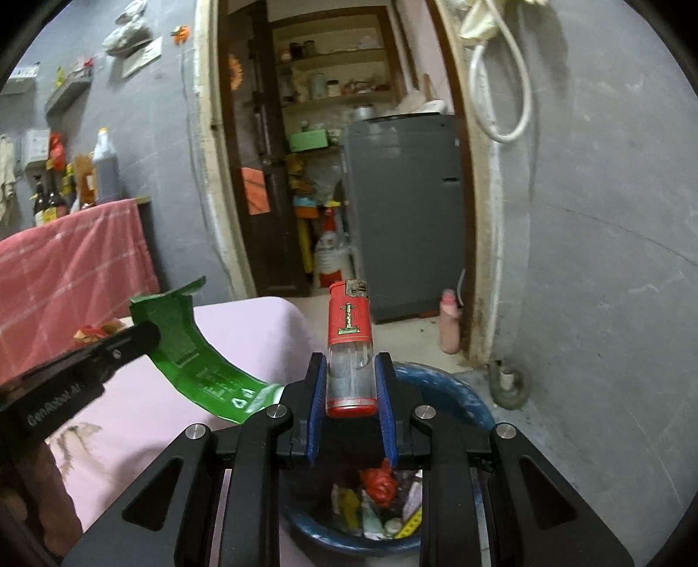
Which one is closer up, the point at (x=336, y=498) or the point at (x=395, y=241)?

The point at (x=336, y=498)

For this photo, is the point at (x=222, y=414) or the point at (x=396, y=297) closer to the camera?

The point at (x=222, y=414)

Between the point at (x=409, y=436) and the point at (x=445, y=247), how far is it?

41.9 inches

